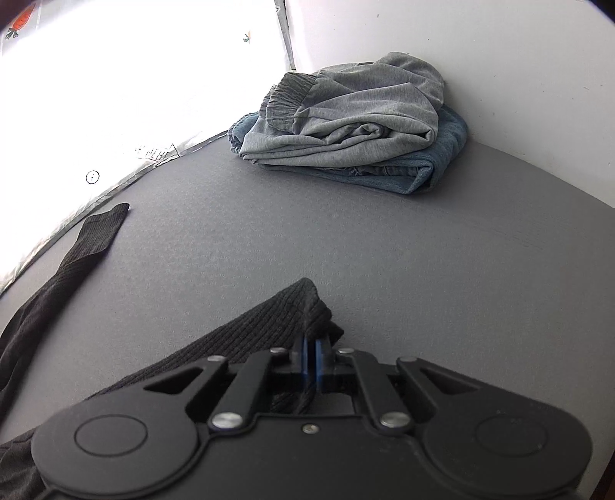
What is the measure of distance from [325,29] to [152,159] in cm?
44.0

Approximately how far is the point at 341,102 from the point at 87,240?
422mm

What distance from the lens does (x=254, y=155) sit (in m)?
0.362

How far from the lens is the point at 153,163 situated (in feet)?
1.551

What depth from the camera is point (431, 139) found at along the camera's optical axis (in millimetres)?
248

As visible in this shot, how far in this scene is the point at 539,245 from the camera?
8.96 inches

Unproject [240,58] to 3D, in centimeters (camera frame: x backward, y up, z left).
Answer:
(-46.9, 43.7, 15.5)

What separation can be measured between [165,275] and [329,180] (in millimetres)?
220

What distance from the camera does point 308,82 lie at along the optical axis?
335mm

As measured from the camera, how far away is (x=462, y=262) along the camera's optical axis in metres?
0.229

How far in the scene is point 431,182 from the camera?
0.280m

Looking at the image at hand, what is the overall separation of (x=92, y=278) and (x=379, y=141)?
0.377 m

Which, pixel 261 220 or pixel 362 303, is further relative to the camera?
pixel 261 220

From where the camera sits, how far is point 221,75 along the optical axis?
47.0 cm

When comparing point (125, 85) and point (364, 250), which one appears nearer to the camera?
point (364, 250)

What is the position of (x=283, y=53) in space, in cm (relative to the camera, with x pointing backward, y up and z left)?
(-52.5, 49.3, 7.1)

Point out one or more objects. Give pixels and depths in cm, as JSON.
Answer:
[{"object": "grey table", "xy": [346, 239], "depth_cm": 26.8}]

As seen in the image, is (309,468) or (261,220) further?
(261,220)
